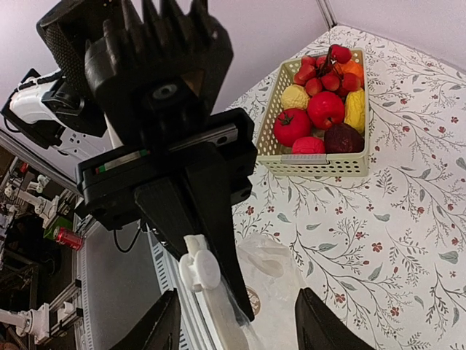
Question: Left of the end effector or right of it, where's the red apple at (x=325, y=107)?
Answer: Right for the red apple at (x=325, y=107).

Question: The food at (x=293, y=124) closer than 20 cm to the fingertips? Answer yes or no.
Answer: no

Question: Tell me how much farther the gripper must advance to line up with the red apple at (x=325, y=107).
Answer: I'd say 38.9 cm.

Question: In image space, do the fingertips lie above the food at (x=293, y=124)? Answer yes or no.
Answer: No.

